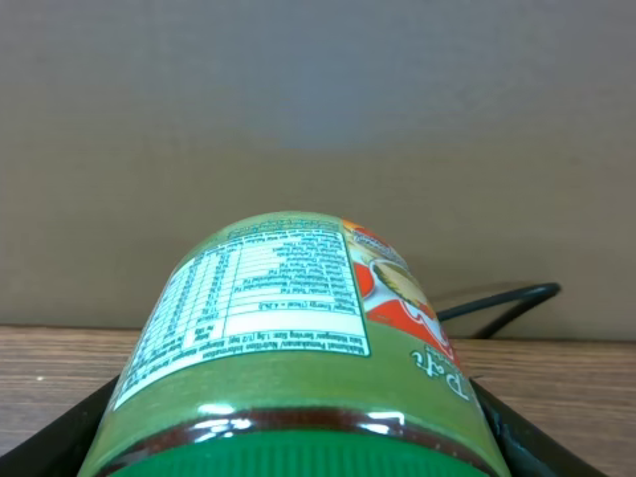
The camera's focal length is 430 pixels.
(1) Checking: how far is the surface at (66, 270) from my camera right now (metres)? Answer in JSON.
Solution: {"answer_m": 0.235}
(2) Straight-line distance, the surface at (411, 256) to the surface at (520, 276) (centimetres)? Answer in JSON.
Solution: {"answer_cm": 6.0}
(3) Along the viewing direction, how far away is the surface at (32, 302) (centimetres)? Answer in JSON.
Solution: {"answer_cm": 25.2}
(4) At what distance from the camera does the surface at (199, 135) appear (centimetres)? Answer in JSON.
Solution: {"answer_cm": 18.2}
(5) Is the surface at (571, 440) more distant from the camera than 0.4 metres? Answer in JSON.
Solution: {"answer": false}
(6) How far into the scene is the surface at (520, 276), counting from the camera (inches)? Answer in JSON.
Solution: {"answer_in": 9.1}
